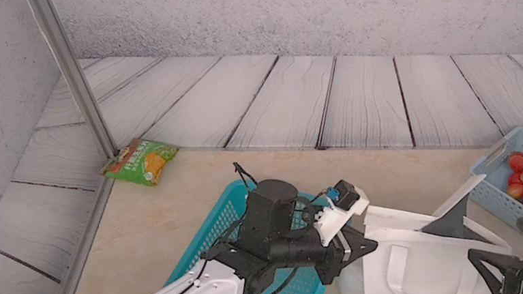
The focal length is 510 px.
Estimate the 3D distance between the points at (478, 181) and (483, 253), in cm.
21.9
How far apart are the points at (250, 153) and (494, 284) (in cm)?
77.3
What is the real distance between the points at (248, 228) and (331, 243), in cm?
12.3
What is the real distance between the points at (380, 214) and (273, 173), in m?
0.492
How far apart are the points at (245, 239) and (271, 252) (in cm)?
3.8
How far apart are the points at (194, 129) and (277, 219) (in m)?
0.659
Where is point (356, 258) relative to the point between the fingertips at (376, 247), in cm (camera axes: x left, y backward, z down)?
3.1, 1.7, 1.4
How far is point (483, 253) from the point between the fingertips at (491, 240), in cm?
5.7
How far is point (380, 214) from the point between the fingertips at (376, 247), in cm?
6.6
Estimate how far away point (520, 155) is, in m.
1.180
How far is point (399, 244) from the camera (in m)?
0.814
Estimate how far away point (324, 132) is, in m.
1.240
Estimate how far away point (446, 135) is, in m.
1.248
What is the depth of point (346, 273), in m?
0.923
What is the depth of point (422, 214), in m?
0.767
